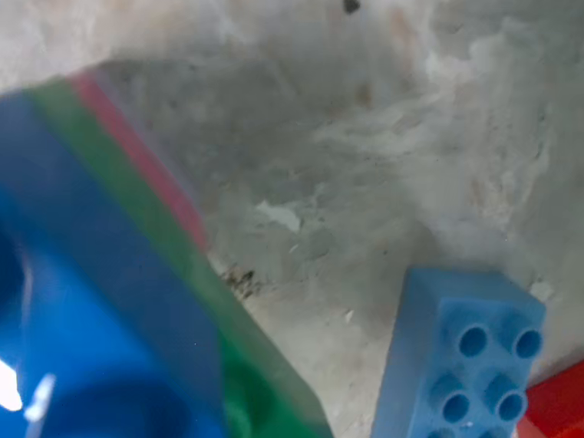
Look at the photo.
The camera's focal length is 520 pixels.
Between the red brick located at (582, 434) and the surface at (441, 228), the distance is seven centimetres.
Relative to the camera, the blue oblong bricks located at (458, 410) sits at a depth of twelve centimetres.
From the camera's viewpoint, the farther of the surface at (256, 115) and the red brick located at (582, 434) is the red brick located at (582, 434).
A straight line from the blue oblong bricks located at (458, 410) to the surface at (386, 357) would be two centimetres long.
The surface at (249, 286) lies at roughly thirteen centimetres from the camera.
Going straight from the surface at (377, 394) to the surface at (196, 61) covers nine centimetres.
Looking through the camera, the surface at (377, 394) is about fourteen centimetres away.
